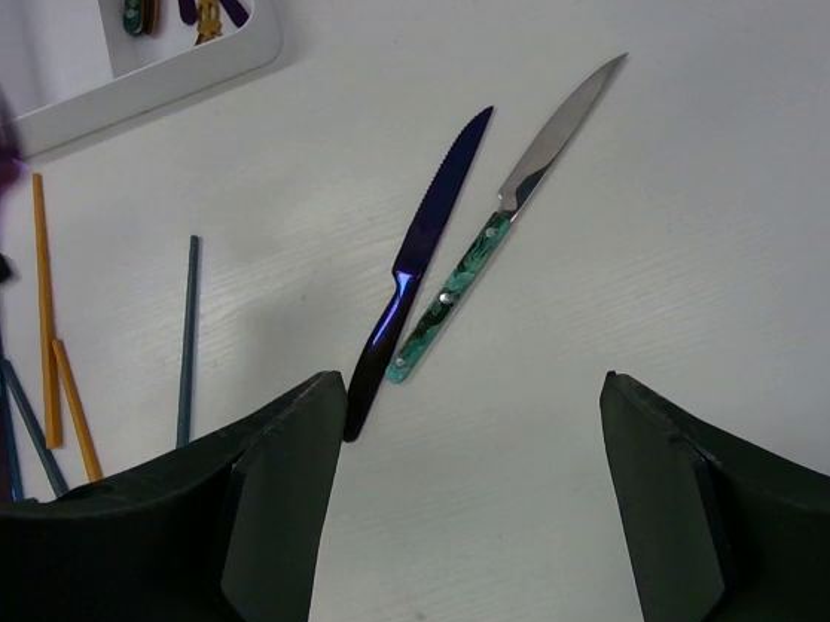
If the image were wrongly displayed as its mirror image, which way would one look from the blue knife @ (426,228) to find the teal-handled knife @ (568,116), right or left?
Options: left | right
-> left
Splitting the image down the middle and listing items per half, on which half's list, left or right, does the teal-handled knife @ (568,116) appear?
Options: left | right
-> right
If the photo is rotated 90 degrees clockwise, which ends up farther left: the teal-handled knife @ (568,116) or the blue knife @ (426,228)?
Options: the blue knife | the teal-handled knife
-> the blue knife
